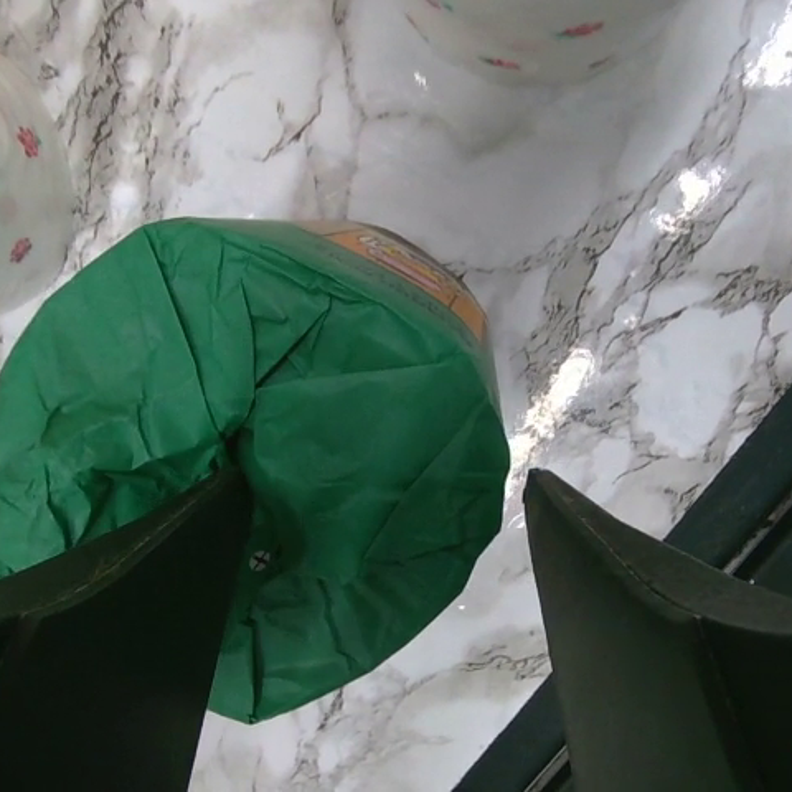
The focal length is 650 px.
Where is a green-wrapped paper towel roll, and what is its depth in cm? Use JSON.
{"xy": [311, 355], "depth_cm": 12.1}
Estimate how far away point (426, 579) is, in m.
0.134
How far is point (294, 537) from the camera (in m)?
0.130
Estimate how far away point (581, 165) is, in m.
0.211
